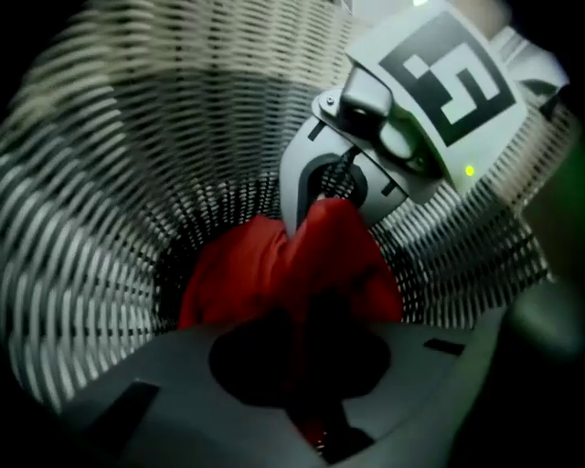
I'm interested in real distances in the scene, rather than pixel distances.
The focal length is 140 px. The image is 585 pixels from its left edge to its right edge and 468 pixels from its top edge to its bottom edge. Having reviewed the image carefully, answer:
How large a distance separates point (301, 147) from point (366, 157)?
44 millimetres

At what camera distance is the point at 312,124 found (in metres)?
0.076

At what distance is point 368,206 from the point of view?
0.096 meters

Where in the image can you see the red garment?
(275,266)

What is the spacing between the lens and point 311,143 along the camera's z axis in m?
0.082

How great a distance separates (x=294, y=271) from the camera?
10.8 centimetres

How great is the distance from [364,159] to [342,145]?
0.055 ft

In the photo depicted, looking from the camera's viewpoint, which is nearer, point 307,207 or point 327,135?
point 327,135

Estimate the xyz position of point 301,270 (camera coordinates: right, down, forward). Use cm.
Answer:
(0.7, 2.8, 10.8)

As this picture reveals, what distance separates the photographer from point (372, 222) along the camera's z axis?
0.103 meters

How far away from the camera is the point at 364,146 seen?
70mm

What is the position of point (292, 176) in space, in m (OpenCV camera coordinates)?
(0.000, -0.045, 0.100)

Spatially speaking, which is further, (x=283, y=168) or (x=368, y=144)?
(x=283, y=168)

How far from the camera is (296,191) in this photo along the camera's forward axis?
0.106m

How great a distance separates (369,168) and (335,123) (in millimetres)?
36

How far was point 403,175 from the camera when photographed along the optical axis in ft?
0.230

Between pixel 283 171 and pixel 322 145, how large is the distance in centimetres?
3.4
